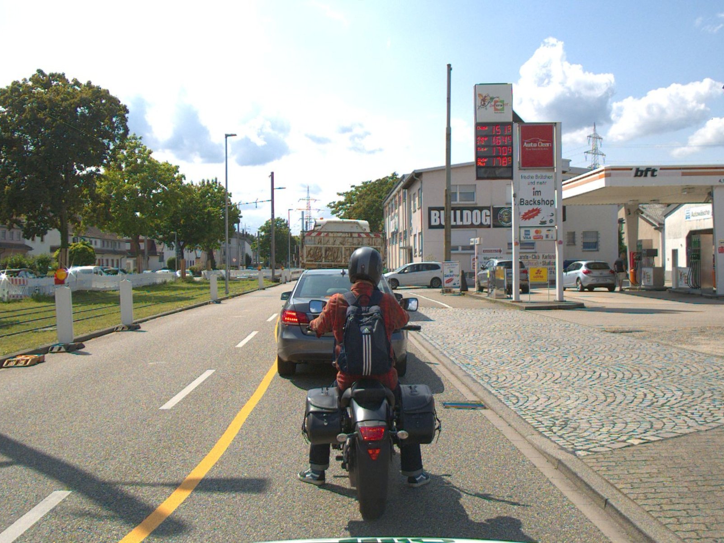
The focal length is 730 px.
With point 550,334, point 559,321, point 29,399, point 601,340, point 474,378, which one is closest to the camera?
point 29,399

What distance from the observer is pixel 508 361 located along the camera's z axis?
11428 millimetres

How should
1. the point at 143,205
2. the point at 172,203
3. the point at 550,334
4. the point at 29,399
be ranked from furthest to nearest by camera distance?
the point at 172,203 → the point at 143,205 → the point at 550,334 → the point at 29,399

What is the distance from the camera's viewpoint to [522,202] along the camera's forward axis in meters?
25.7

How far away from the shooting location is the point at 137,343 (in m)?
15.2

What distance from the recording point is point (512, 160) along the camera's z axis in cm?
2550

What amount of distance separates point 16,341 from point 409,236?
4567 cm

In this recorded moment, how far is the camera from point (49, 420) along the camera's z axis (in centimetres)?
745

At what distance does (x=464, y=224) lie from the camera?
49797 millimetres

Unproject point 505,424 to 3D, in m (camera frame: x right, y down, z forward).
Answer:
(1.42, 1.44, 7.24)

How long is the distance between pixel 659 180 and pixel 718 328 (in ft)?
46.6

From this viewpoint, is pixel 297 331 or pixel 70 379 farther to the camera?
pixel 70 379

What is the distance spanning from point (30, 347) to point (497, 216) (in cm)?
3959

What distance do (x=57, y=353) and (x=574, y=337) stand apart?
32.8 feet

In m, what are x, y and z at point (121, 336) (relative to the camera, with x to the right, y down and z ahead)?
(-5.58, 1.43, 16.89)

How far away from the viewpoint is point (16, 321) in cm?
2259

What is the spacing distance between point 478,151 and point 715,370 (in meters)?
16.8

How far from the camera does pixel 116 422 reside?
731 cm

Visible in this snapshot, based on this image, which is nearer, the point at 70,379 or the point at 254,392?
the point at 254,392

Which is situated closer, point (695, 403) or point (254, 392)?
point (695, 403)

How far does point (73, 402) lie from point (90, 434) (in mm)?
1874

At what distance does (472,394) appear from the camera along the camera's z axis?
9088mm

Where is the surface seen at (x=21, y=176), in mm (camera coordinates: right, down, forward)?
(-17743, -4729, 37943)
